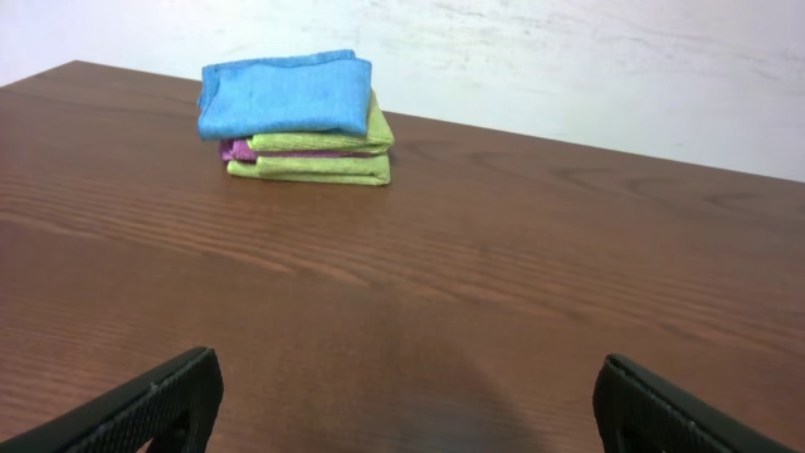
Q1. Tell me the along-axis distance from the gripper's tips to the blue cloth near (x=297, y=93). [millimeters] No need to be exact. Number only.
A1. 354

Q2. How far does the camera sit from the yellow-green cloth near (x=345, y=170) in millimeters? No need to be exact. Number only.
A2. 429

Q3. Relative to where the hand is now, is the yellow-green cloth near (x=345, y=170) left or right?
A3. left

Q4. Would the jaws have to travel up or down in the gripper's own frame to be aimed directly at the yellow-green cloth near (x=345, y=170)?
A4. down

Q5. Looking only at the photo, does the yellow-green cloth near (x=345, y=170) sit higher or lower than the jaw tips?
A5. higher

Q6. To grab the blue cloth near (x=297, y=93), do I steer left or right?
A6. left

